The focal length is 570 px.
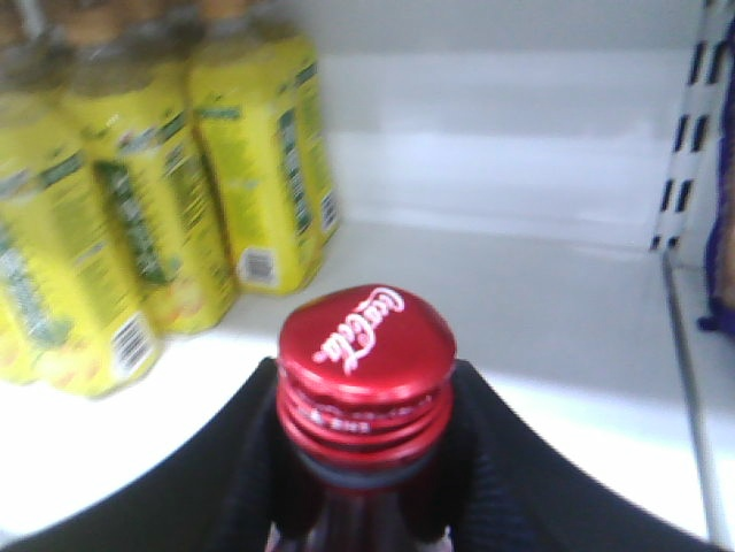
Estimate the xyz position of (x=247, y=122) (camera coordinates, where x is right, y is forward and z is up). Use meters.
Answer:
(-0.077, 0.365, 0.087)

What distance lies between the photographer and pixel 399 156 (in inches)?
18.97

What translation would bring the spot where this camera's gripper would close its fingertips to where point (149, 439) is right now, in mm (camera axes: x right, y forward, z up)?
(-125, 208, -75)

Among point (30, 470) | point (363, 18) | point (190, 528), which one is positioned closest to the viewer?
point (190, 528)

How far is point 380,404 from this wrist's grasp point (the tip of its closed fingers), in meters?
0.046

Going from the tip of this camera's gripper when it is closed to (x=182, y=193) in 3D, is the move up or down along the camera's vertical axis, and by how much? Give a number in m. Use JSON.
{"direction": "up", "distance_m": 0.071}

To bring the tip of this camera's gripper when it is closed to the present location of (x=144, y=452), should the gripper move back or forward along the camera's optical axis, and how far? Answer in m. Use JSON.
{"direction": "forward", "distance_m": 0.201}

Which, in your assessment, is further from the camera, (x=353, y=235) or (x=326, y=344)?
(x=353, y=235)

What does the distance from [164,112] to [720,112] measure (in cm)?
36.2

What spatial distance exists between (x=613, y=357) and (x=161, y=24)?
367mm

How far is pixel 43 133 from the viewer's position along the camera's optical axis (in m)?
0.285

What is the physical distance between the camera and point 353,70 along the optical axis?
45.6 cm

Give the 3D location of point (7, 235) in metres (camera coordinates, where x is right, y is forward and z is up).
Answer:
(-0.180, 0.285, 0.012)

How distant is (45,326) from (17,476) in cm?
8.3

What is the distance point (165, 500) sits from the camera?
0.220 feet

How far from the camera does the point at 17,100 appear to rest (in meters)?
0.289

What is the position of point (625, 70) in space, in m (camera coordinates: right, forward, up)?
(0.177, 0.392, 0.129)

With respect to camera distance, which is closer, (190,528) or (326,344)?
(190,528)

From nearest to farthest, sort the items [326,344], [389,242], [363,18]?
[326,344], [363,18], [389,242]

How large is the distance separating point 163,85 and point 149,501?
1.071 ft

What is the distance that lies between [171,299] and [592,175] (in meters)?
0.320

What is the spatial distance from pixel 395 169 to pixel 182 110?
7.62 inches

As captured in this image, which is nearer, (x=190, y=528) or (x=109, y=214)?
(x=190, y=528)

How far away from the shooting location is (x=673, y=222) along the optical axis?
1.416 feet

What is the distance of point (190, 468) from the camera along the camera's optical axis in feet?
0.245

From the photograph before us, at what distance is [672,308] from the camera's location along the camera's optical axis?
0.398 meters

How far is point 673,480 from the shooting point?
284mm
